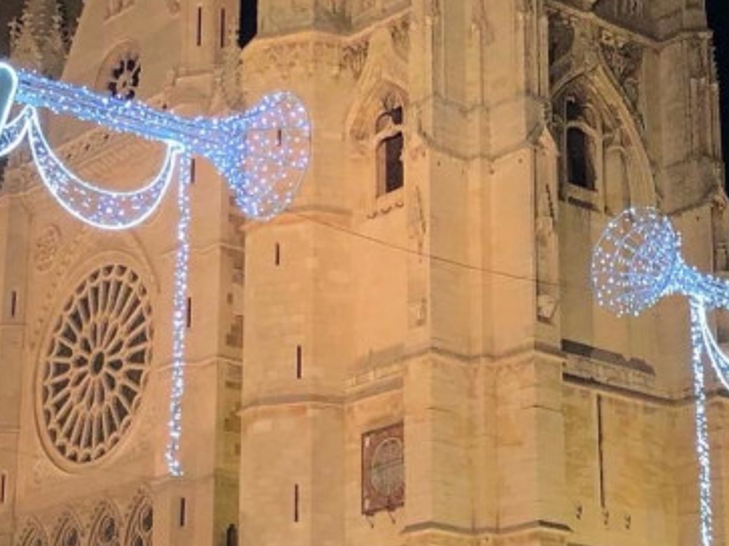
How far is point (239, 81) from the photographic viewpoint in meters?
31.6

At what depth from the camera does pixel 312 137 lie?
97.0ft

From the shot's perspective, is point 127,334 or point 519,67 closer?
point 519,67

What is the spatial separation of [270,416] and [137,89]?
8420mm

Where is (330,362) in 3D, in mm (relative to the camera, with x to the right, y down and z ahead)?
(-522, 1361, 28831)

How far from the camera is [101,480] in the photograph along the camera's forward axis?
32909 millimetres

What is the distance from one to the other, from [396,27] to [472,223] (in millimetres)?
3605

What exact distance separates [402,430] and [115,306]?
8.13 metres

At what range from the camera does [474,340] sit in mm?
27534

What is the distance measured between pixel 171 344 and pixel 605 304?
7.30 meters

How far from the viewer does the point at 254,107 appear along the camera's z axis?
95.1ft

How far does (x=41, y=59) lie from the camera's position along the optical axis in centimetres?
3654

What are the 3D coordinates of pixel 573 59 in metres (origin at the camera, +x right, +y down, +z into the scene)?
(3.27, -3.36, 29.86)

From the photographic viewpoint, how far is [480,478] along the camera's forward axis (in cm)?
2698

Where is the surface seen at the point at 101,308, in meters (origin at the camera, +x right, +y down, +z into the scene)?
(-4.77, 0.64, 34.08)

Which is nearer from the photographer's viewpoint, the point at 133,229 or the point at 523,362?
the point at 523,362

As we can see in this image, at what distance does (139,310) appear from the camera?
33.2 metres

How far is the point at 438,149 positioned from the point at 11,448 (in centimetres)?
1155

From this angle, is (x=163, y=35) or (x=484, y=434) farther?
(x=163, y=35)

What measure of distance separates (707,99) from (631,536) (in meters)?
7.28

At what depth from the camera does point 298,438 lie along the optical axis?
28.3 m
